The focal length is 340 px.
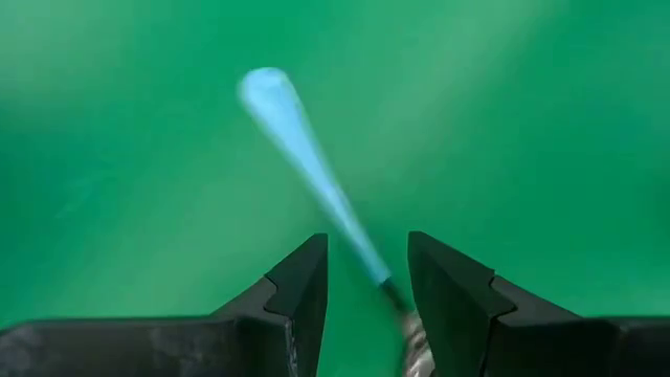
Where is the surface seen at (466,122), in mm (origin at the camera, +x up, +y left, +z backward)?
(33, -62, -163)

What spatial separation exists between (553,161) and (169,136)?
0.592 ft

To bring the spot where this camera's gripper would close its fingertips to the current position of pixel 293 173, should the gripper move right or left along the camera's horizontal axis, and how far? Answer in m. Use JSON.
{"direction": "left", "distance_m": 0.030}

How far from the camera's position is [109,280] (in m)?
0.141

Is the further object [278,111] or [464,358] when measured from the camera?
[278,111]

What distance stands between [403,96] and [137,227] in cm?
13.4

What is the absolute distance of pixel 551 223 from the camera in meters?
0.155

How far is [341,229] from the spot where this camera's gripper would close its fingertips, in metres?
0.041

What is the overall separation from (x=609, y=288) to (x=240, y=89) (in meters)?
0.192

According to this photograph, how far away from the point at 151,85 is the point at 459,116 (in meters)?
0.147

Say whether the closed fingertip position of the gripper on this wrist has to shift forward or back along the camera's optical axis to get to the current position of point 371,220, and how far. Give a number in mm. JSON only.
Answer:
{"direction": "forward", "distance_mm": 42}

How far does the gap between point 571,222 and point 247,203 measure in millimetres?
148

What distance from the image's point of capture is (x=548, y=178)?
0.159 metres

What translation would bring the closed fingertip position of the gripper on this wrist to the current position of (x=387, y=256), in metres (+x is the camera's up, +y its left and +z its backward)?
(-0.009, -0.012, -0.039)

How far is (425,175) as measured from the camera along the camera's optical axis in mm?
157

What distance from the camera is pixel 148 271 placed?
142 mm

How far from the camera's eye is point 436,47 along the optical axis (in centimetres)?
17.0

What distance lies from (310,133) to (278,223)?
0.044 m

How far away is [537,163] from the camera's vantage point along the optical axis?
0.527 feet

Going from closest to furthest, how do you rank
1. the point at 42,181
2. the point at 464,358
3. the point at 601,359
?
the point at 601,359 < the point at 464,358 < the point at 42,181

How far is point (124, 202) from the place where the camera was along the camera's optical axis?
0.483 ft

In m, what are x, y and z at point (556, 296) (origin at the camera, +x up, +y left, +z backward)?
(-0.047, -0.097, -0.149)

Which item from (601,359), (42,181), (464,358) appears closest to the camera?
(601,359)

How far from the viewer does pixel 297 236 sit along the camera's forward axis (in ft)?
0.486

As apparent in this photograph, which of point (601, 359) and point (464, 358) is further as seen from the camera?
point (464, 358)

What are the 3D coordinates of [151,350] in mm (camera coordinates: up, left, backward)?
(-17, 20, -35)
